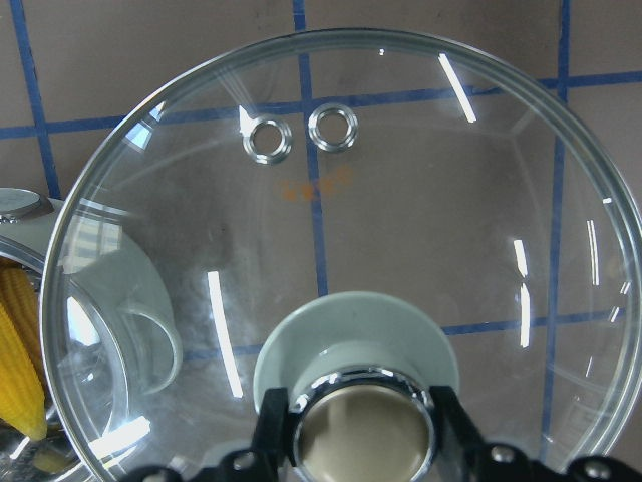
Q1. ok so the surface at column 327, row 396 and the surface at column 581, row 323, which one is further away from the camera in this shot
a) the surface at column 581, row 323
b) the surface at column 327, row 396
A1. a

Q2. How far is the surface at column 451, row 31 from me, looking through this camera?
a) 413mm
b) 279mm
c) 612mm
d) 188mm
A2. a

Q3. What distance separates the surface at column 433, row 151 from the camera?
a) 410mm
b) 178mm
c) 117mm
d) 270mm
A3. a

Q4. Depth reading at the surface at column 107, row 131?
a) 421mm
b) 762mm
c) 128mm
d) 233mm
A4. a

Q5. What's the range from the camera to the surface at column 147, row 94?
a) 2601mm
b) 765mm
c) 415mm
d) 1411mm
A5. c

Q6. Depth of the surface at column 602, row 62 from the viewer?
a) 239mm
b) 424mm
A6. b

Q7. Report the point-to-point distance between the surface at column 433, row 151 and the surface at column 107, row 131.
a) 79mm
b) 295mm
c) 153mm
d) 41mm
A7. b

